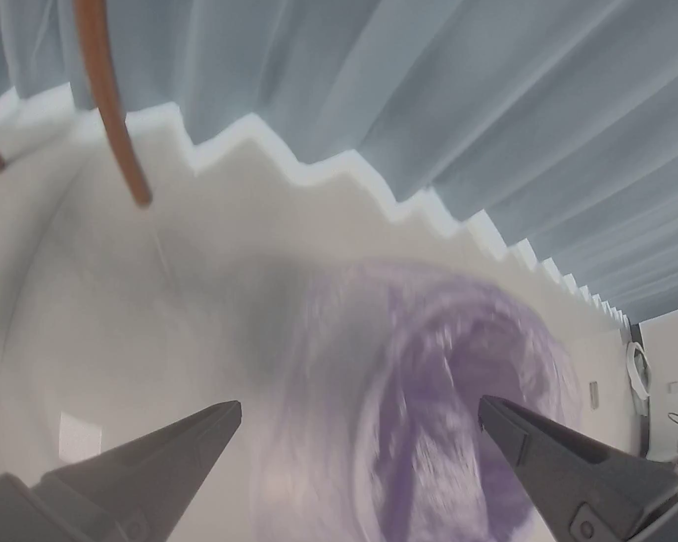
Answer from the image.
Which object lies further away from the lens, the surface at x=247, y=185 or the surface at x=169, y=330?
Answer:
the surface at x=247, y=185
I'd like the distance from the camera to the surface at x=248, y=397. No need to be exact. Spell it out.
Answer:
three hundred millimetres
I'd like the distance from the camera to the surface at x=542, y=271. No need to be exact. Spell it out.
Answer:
seven hundred thirty-eight millimetres
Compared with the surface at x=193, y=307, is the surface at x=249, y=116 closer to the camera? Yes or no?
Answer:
no
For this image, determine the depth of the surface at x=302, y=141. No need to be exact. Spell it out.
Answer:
four hundred ten millimetres
